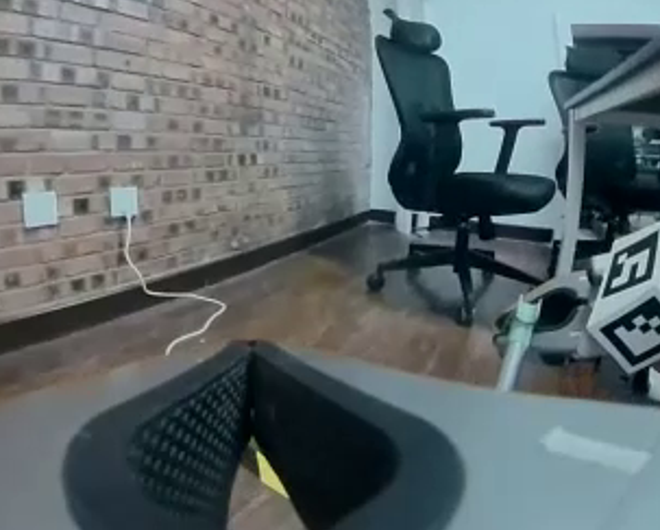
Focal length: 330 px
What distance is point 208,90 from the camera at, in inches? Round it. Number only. 40
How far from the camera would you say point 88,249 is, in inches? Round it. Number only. 31
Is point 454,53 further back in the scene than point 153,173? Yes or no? yes
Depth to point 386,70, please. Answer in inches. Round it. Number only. 45
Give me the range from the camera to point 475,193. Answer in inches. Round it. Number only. 41
